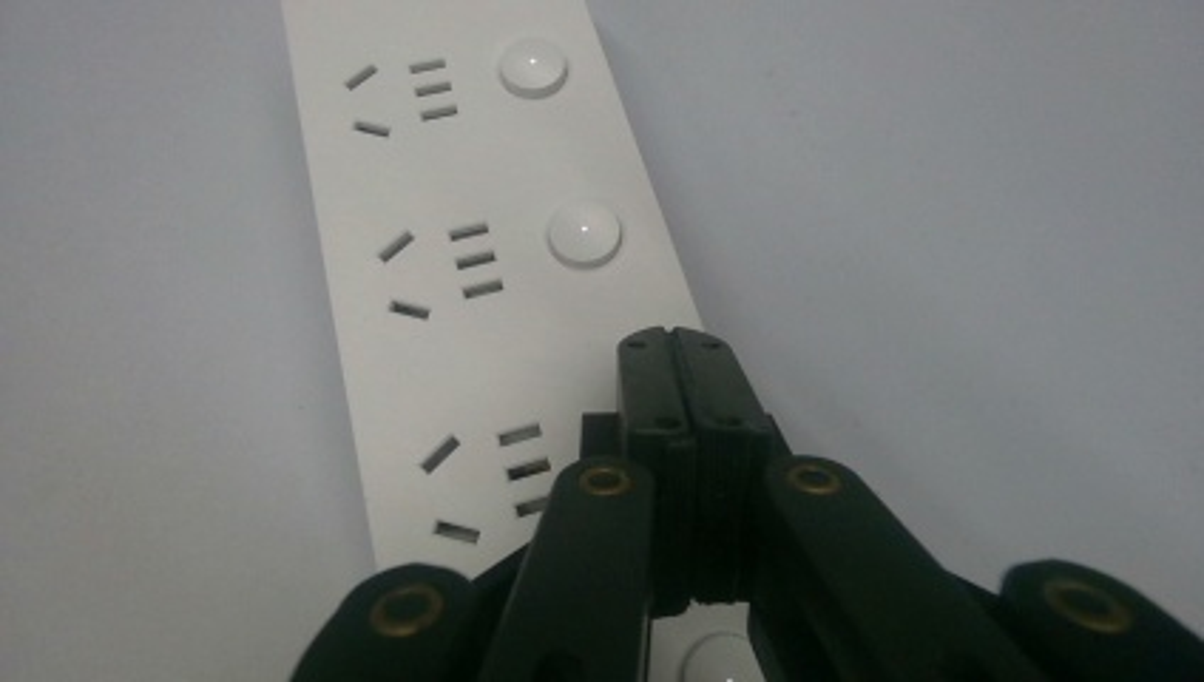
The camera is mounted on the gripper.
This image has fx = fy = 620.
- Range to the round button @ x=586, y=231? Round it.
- 0.12 m
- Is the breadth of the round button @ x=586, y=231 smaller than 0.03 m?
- yes
